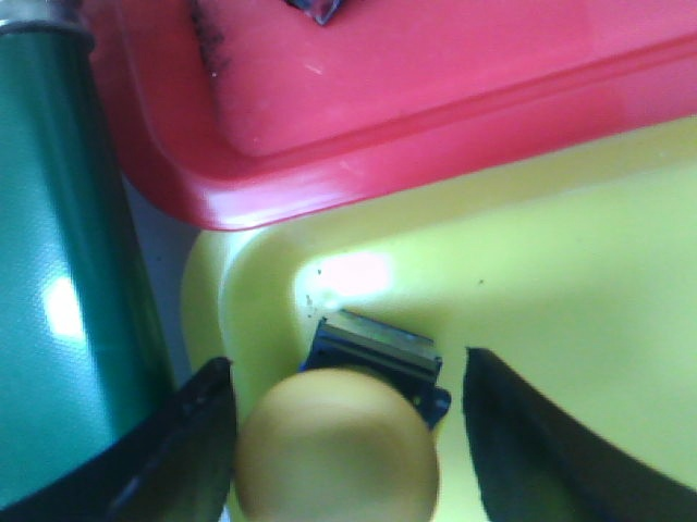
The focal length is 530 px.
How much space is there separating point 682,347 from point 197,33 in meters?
0.178

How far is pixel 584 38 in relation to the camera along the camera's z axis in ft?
0.524

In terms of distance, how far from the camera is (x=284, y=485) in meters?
0.097

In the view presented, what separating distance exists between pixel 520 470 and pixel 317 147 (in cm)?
11.0

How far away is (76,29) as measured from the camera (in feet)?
0.395

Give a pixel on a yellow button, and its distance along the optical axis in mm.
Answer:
(337, 457), 96 mm

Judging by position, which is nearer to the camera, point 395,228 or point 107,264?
point 107,264

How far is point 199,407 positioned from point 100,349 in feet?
0.117

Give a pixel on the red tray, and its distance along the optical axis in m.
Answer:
(437,98), 0.166 m

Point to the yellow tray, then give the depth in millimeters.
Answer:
(567,284), 163 millimeters

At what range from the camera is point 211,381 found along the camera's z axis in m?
0.099

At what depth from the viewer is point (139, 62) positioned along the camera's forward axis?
15.1 cm

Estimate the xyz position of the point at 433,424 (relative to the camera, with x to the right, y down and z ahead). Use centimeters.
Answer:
(2.1, 4.3, 13.0)

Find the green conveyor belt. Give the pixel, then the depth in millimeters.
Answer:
(64, 273), 112 millimeters

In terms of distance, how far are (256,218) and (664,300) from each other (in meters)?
0.121

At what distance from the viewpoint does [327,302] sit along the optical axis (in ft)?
0.569

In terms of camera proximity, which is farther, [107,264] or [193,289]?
[193,289]

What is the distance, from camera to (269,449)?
0.098 metres

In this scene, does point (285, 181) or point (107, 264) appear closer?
point (107, 264)

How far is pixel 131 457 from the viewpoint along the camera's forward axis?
76mm

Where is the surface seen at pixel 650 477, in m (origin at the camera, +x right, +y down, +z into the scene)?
(0.038, 0.029, 0.068)
